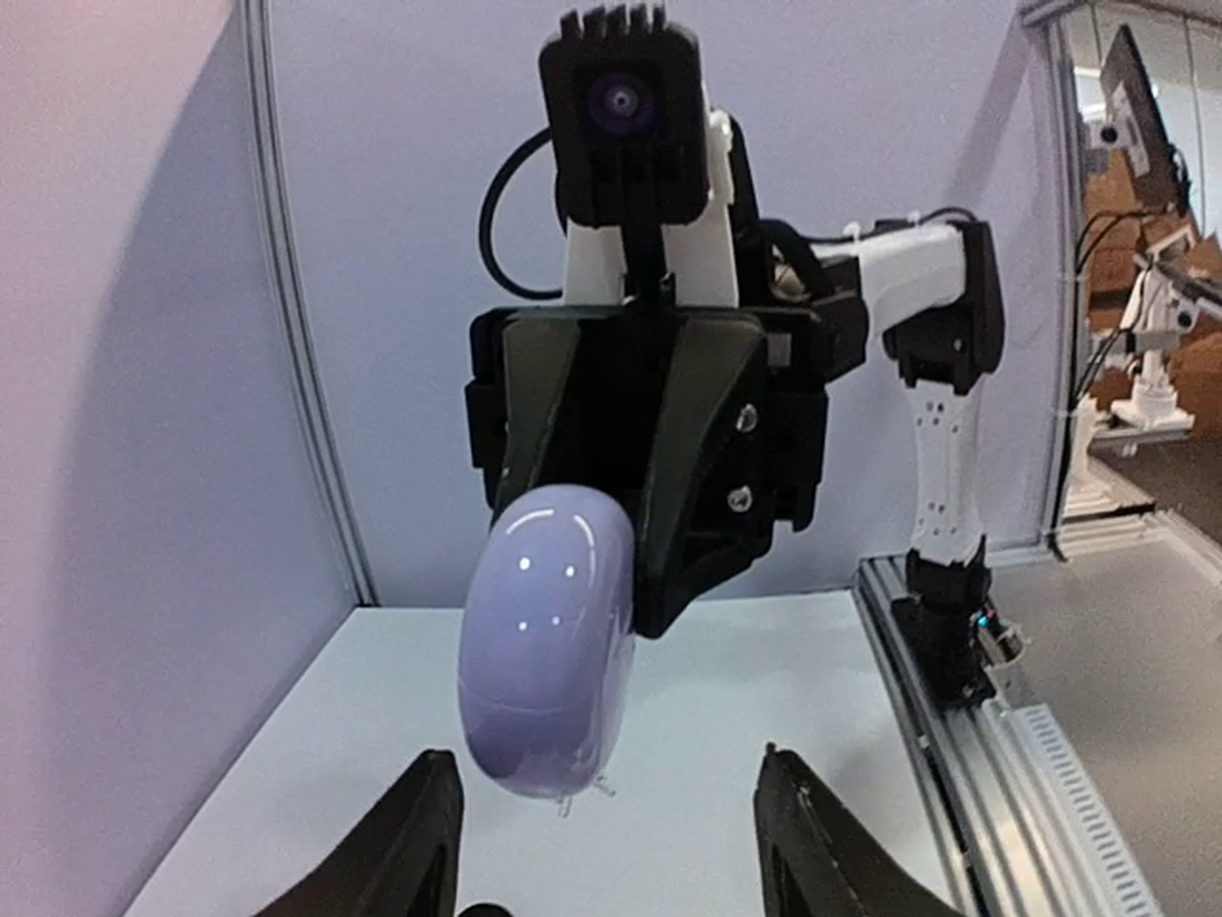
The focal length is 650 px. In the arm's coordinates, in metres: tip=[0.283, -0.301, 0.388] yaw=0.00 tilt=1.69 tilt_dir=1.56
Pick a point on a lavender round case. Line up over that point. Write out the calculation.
Lavender round case: at (545, 644)
Spot straight below the gripper: (607, 785)
Gap right in the picture ≈ -0.005 m
Gap up in the picture ≈ -0.005 m (measured in the arm's xy plane; from this camera angle, the point appears above the landing spot)
Picture right, in the arm's axes = (cos(yaw), sin(yaw)) = (cos(0.00), sin(0.00)) = (1.000, 0.000)
Picture up, in the arm's axes = (-sin(yaw), cos(yaw)) = (0.000, 1.000)
Move = gap right · picture right + gap up · picture up = -0.005 · (1.000, 0.000) + (-0.005) · (0.000, 1.000) = (-0.005, -0.005) m
Target = tip + move = (0.283, -0.301) + (-0.005, -0.005) = (0.278, -0.306) m
Distance to move = √((-0.005)² + (-0.005)²) = 0.007 m
Lined up before the move (within 0.02 m)? 0.007 < 0.02, so yes
